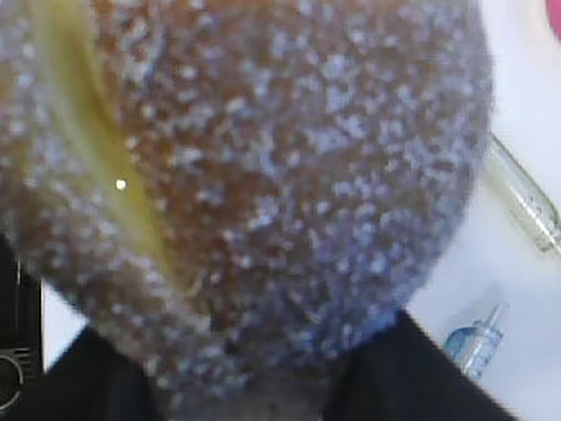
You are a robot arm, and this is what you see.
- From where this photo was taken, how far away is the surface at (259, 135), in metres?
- about 0.075m
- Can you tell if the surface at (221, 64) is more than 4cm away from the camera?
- yes
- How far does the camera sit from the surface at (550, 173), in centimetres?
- about 33.0cm
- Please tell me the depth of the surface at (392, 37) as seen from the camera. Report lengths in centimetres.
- about 7.6cm
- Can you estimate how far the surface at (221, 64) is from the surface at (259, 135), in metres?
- about 0.008m
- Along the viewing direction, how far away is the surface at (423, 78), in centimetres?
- about 7.9cm
